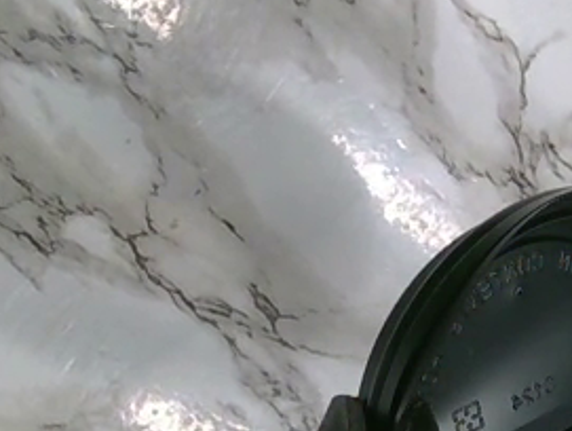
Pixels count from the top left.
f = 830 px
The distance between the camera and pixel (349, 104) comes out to 247 mm.
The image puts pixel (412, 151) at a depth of 255 mm.
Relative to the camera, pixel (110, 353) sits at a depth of 240 mm.
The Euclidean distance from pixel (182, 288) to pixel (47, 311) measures 36 mm.
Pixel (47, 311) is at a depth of 234 mm.
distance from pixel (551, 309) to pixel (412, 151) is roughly 109 mm
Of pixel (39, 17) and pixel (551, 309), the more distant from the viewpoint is pixel (39, 17).
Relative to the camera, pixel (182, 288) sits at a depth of 243 mm.
